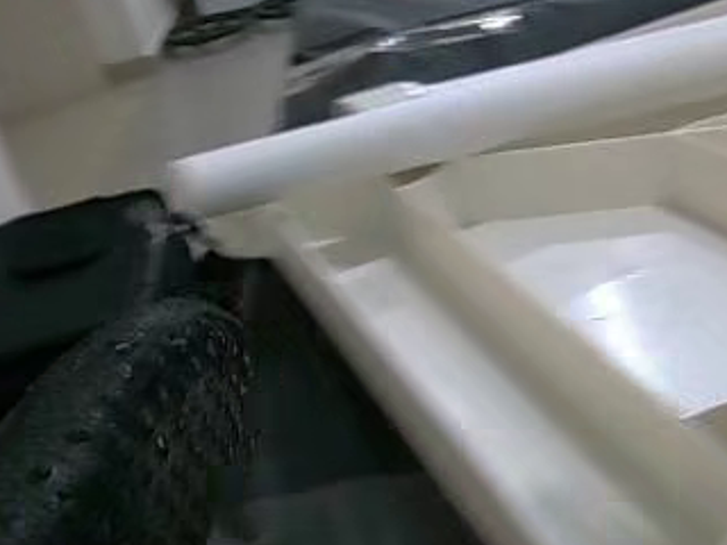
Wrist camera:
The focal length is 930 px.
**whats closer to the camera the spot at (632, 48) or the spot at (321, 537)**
the spot at (321, 537)

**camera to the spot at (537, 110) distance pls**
37.2 centimeters

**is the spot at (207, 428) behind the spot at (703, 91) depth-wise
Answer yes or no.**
no

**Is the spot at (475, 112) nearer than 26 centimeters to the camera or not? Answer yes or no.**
no

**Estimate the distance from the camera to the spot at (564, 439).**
24.9 centimeters

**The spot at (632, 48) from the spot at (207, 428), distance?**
34.9 centimeters

